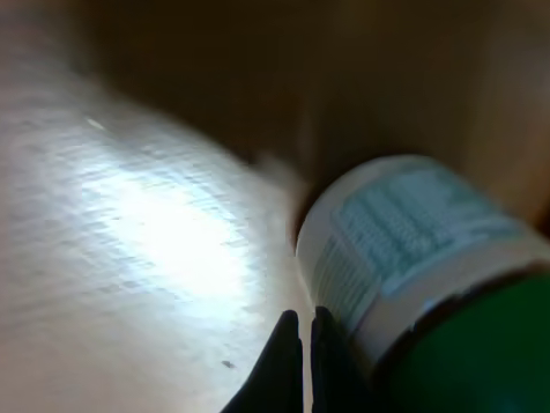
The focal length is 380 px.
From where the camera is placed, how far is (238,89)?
0.339ft

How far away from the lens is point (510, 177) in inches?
5.62

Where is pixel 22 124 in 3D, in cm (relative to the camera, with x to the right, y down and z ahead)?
(-6.2, -2.0, 9.6)

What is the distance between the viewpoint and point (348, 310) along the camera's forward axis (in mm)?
94

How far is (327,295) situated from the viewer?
104 mm

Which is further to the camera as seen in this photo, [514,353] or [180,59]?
[180,59]

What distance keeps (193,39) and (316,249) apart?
0.220 ft

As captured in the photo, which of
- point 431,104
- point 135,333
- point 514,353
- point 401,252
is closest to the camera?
point 514,353

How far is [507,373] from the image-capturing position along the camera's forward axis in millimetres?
63

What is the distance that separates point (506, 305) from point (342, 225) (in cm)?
4.8

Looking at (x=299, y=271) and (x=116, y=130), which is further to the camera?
(x=299, y=271)

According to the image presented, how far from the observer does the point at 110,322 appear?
0.13m

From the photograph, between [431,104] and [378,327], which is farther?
[431,104]

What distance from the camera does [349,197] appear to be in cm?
11.3

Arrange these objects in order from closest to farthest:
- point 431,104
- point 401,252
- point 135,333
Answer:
point 401,252
point 431,104
point 135,333

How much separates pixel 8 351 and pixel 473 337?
142mm

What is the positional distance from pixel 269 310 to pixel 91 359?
2.62 inches

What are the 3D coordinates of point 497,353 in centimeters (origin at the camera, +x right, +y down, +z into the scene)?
(4.1, 2.7, 6.6)

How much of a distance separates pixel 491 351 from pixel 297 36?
8.6cm

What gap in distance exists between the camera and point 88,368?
14.2 centimetres

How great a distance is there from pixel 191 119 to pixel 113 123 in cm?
2.0

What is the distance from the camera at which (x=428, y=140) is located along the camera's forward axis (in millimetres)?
125

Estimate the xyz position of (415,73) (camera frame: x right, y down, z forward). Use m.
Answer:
(0.043, -0.041, 0.112)
